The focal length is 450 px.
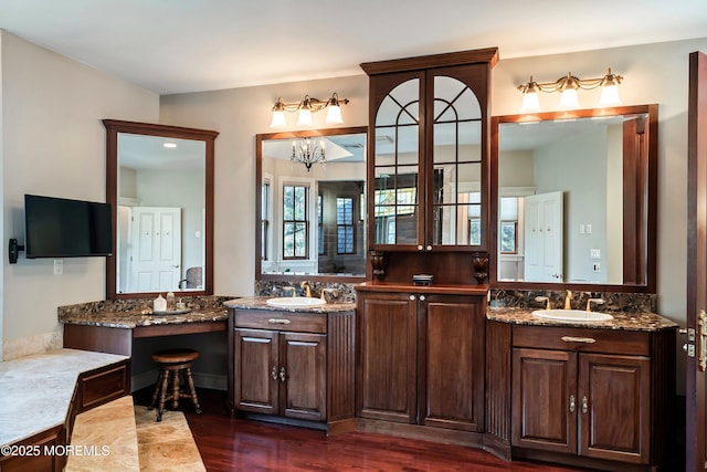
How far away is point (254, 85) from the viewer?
12.8ft

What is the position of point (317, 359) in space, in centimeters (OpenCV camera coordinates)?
(-25, 87, 318)

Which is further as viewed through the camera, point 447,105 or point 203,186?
point 203,186

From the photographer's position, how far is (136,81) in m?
3.80

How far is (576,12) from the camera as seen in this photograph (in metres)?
2.62

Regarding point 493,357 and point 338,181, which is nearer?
point 493,357

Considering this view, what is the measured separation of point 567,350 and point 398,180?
159cm

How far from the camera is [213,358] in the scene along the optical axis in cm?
405

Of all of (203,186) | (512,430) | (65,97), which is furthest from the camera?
(203,186)

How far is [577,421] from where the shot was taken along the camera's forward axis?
266 centimetres

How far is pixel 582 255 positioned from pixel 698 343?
1109mm

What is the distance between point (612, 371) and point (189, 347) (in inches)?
131

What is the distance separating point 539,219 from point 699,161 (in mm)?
1155

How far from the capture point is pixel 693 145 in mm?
2137

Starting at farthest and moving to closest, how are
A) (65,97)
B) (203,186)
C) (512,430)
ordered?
(203,186), (65,97), (512,430)

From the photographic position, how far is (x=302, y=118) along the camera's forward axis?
3719 millimetres

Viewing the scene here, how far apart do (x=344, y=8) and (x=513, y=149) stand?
1542 millimetres

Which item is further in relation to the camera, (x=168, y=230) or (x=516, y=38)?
(x=168, y=230)

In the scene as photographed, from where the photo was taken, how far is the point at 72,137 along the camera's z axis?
3.34m

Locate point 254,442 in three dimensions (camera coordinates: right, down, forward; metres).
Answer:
(-0.66, 1.38, 3.03)

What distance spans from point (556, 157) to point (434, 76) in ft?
3.40

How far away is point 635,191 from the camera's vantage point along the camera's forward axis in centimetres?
303

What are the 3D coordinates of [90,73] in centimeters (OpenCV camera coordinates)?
(-202, -125, 348)
